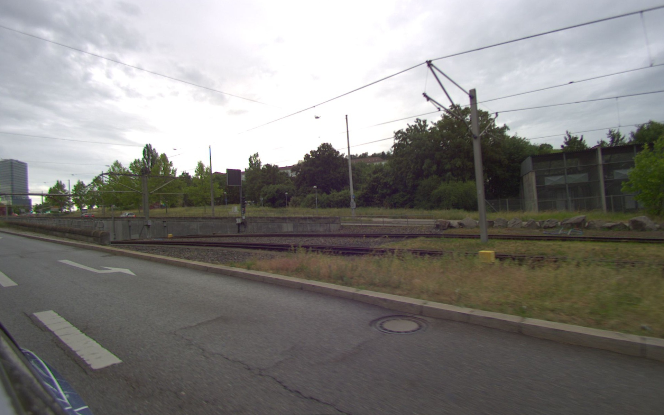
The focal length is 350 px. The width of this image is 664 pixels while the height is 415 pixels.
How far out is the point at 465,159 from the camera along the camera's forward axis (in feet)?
149

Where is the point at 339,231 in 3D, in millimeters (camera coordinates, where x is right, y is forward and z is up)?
(994, 27628, -1974)

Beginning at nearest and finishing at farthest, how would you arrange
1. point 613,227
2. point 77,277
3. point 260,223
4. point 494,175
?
1. point 77,277
2. point 613,227
3. point 260,223
4. point 494,175

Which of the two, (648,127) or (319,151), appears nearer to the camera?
(648,127)

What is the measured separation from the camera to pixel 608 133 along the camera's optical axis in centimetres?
4631

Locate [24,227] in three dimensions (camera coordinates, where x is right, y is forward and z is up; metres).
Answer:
(-25.83, 29.51, -1.79)

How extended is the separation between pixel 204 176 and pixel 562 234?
5980 cm

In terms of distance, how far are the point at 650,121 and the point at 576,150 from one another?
17.2 metres

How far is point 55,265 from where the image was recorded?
33.0 feet

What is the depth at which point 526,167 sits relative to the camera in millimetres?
42398

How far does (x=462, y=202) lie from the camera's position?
41966 millimetres

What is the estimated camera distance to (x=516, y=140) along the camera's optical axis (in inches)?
1945

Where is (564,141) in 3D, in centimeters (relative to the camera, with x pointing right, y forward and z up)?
(3286, 4774, 868)

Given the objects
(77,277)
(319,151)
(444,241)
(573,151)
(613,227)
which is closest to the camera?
(77,277)

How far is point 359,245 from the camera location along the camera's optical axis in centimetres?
1621

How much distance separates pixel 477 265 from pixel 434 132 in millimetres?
43781

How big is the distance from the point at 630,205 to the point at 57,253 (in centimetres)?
4899

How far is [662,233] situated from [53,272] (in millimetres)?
23146

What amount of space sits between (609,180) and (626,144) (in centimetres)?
885

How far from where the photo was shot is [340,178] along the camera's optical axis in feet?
210

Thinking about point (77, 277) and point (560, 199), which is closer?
point (77, 277)

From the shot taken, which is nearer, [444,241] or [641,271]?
[641,271]

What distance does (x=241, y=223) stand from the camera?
35.8 m
